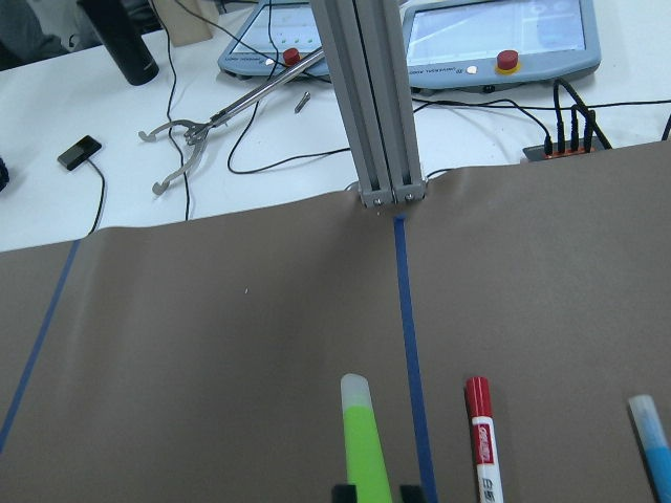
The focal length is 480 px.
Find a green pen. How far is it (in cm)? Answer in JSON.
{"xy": [367, 472], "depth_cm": 17.8}
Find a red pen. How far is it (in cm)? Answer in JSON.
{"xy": [478, 398], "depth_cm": 37.3}
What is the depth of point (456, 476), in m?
0.357
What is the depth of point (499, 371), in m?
0.393
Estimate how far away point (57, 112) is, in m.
1.015
